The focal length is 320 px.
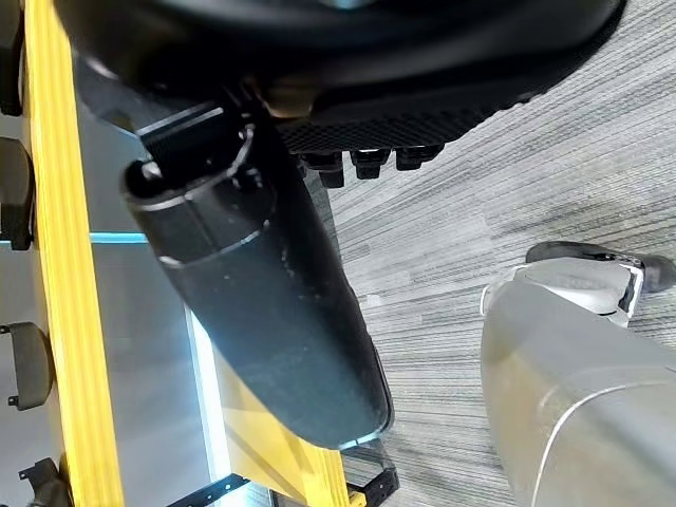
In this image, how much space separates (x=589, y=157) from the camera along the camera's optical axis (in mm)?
507

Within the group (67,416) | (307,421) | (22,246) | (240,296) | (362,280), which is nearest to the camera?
(240,296)

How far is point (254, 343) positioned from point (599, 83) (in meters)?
0.678

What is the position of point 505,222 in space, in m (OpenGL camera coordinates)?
(0.315, 0.076, -0.592)

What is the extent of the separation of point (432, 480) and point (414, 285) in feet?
1.431

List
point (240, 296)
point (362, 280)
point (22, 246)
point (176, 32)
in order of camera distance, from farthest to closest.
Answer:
point (362, 280), point (22, 246), point (240, 296), point (176, 32)

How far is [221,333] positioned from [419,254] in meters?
0.689

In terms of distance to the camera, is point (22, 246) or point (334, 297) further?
point (22, 246)

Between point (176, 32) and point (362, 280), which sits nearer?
point (176, 32)

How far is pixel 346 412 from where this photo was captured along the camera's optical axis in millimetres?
91

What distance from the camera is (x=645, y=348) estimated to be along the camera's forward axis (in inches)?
5.75

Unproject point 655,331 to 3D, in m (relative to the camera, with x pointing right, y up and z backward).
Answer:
(0.474, -0.101, -0.466)

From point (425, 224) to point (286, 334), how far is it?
67.8 centimetres

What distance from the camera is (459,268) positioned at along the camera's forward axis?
0.657 metres

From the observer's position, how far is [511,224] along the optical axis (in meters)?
0.585

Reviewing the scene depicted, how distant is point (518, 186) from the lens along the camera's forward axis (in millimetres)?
575

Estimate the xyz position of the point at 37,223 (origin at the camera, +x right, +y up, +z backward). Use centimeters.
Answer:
(-47.0, 6.3, -50.3)

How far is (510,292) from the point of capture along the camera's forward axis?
27.2cm

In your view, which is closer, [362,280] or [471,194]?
[471,194]

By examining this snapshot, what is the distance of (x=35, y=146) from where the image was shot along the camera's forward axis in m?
0.498

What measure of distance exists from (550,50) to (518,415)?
0.542 ft

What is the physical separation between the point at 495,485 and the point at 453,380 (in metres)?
0.203

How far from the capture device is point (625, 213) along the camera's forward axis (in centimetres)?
47.9
